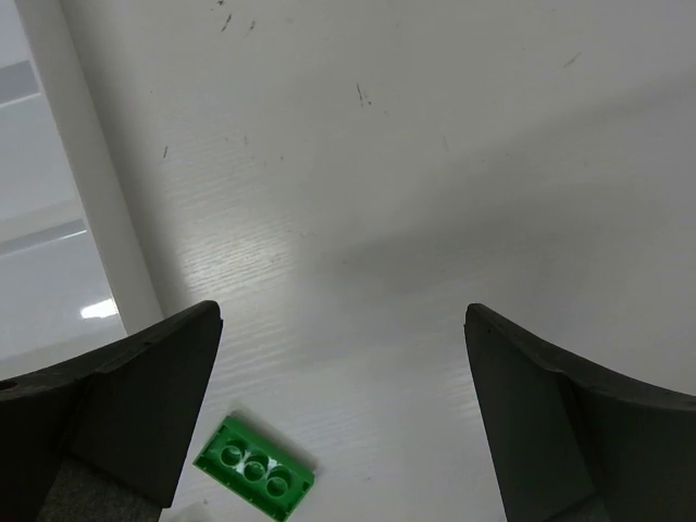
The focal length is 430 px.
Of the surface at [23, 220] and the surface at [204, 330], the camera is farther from the surface at [23, 220].
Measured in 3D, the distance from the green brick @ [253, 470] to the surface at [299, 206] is 16cm.
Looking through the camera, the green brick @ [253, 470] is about 25cm away.
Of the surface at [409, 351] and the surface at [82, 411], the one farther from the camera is the surface at [409, 351].
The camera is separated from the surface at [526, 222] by 25cm.
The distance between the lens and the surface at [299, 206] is 24cm.
